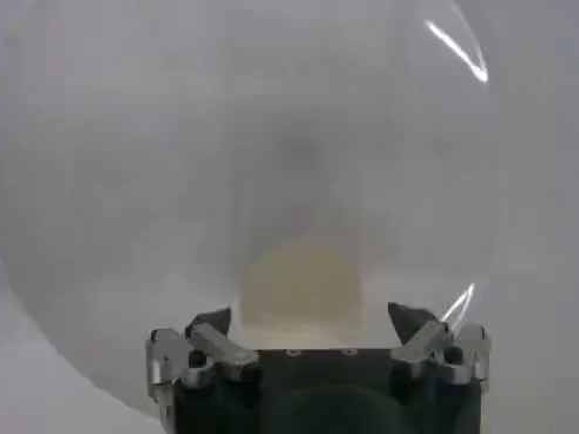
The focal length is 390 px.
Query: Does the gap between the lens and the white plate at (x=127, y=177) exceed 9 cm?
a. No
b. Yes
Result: b. Yes
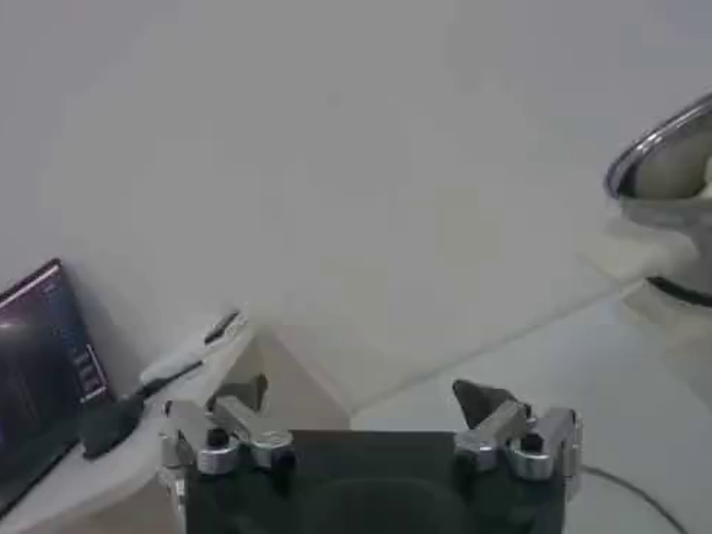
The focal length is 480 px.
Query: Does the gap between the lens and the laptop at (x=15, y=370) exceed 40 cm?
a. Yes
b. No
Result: a. Yes
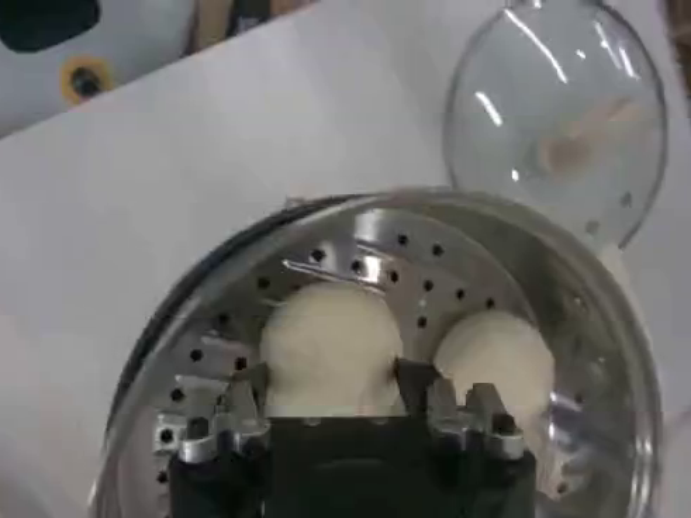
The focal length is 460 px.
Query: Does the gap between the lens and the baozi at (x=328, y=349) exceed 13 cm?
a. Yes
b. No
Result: a. Yes
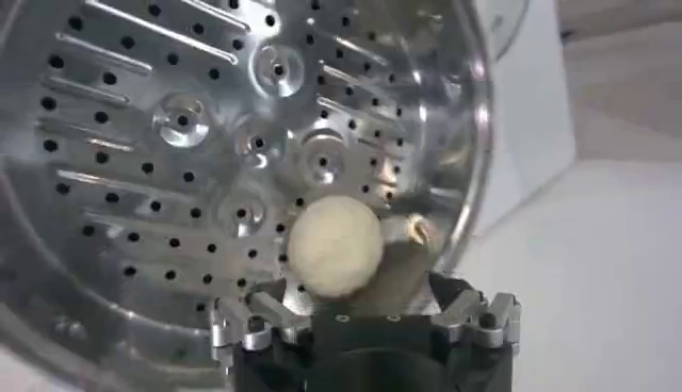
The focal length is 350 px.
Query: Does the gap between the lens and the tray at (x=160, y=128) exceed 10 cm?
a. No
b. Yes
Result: b. Yes
